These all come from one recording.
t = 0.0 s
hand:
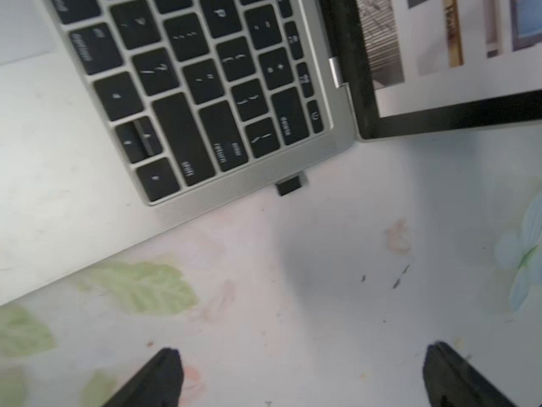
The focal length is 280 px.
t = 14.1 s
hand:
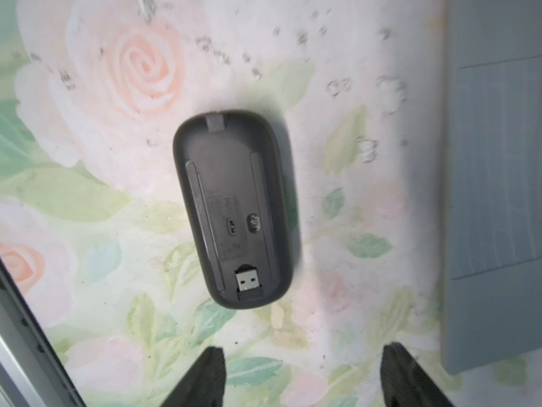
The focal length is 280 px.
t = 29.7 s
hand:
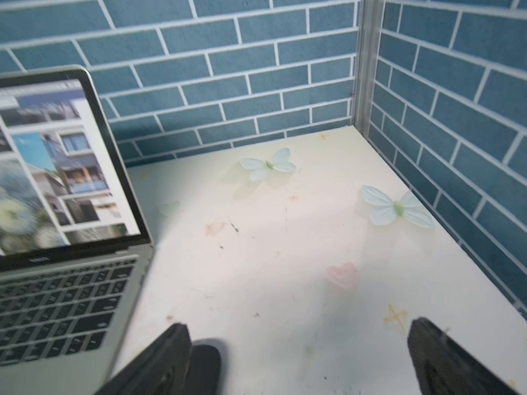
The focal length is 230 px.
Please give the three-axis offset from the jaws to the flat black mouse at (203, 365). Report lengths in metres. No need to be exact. 0.08 to the left, 0.13 down, 0.06 forward
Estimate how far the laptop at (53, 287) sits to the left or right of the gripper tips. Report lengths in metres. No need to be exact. 0.30 to the left
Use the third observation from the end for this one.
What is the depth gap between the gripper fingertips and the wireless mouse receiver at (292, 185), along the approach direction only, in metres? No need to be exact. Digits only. 0.09
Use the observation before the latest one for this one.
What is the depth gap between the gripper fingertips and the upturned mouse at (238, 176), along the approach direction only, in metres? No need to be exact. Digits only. 0.07
